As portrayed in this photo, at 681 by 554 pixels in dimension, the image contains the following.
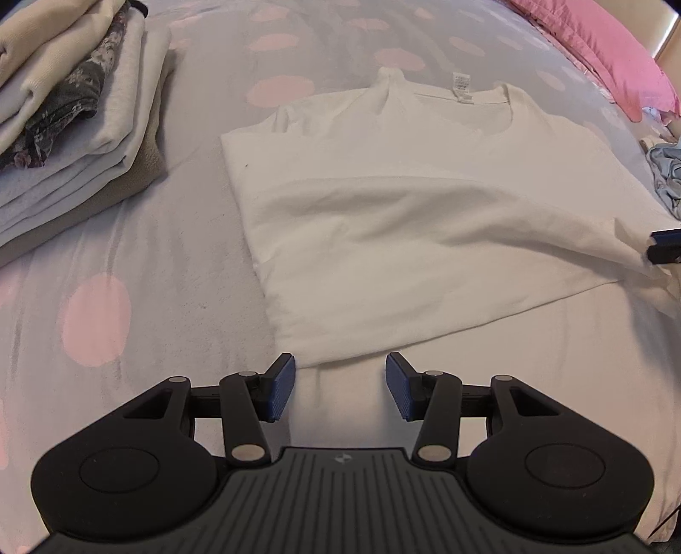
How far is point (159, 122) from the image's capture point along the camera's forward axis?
0.831 feet

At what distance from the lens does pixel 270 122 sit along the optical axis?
0.859ft

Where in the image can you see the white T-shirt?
(396, 222)

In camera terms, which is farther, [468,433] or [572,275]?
[572,275]

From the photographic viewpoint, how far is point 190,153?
0.786 ft

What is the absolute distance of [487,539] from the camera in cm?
3.7

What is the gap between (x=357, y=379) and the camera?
18.3 centimetres

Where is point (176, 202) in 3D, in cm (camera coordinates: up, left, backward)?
(6.7, 13.1, -22.0)

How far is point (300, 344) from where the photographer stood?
7.39 inches

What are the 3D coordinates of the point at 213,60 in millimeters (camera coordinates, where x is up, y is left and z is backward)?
(294, 168, -312)

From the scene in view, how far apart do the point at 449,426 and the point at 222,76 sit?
395 mm

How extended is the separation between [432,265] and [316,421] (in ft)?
0.423

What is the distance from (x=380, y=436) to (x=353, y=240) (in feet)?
0.425

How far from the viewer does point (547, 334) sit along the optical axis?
0.674ft

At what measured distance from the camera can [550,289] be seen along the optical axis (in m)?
0.221

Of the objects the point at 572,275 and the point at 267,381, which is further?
the point at 572,275

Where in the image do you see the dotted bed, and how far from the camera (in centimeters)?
(140, 264), 19.8 centimeters

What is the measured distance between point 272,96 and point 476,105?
237 millimetres

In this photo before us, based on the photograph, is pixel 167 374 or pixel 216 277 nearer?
pixel 167 374

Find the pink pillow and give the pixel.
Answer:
[604, 47]
